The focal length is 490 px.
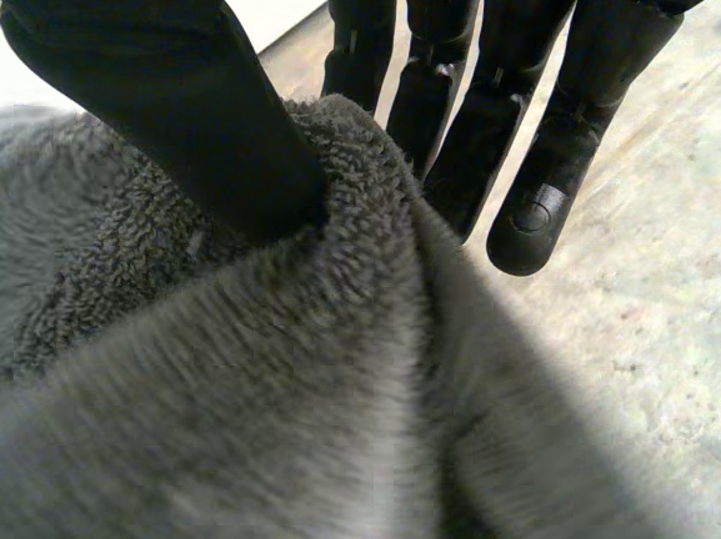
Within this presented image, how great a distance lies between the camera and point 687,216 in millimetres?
580

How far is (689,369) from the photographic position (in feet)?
1.692

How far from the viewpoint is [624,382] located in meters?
0.527

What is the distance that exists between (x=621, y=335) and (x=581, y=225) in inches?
5.83

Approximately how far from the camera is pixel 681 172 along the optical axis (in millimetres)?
603

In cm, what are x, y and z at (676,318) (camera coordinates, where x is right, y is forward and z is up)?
(35.2, 53.9, -5.5)

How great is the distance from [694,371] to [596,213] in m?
0.213

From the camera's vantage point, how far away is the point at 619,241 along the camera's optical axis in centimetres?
59.2

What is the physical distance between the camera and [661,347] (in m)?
0.531

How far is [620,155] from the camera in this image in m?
0.638

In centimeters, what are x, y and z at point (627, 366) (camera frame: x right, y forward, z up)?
(29.3, 53.2, -10.6)

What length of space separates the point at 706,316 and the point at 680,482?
0.179 meters

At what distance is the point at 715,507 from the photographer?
0.466m

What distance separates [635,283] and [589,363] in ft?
0.369

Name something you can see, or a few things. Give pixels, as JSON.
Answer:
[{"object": "grey towel", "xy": [288, 392]}]
